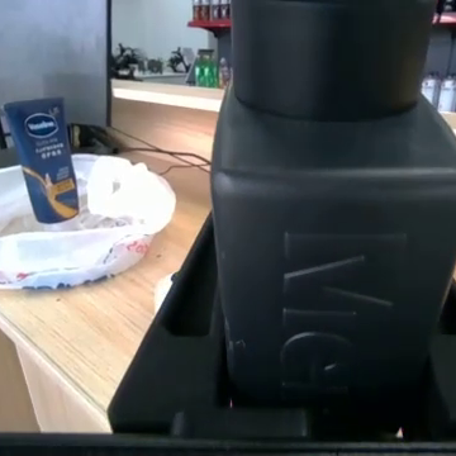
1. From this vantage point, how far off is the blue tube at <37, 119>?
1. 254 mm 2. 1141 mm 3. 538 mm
3.
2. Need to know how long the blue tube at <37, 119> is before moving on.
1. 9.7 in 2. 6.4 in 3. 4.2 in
2.
